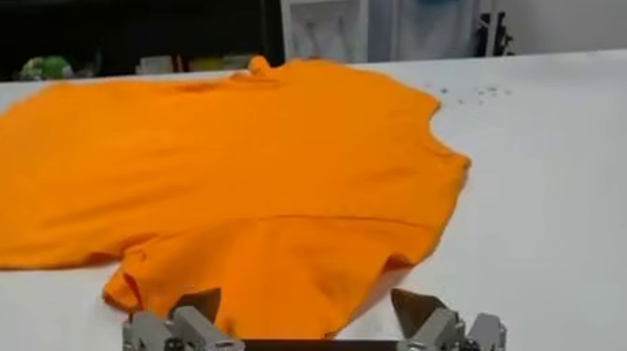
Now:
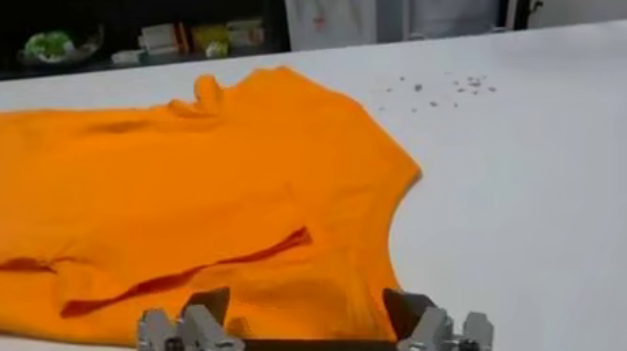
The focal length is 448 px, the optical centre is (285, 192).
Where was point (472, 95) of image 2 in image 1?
[489, 98]
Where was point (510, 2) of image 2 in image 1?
[487, 51]
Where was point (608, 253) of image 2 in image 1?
out of view
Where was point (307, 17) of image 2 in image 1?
[303, 53]
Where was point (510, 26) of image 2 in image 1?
hidden
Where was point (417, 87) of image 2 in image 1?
[443, 90]
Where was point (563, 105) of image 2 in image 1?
[568, 105]
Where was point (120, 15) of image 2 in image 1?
[119, 45]
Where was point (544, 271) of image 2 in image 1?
[582, 207]
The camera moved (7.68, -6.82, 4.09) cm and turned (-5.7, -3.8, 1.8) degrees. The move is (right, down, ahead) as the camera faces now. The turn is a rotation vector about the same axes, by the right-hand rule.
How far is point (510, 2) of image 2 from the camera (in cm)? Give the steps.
In image 1: (487, 51)
Lens distortion: small
Corrected for the turn = (487, 51) rotated by (5.7, 3.8, -1.8) degrees = (527, -13)
Parallax in x = 527 − 510 = 17 px
Pixels from centre = 527 − 285 = 242 px
Depth = (focal length × move right − pixels from centre × move ahead) ÷ parallax = (448 × 7.68 − 242 × 4.09) ÷ 17 = (3440.64 − 989.78) ÷ 17 = 2450.86 ÷ 17 = 144.2 cm
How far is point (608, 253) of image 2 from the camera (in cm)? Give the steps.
In image 1: out of view, so can't triangulate
Depth ≈ 24.4 cm
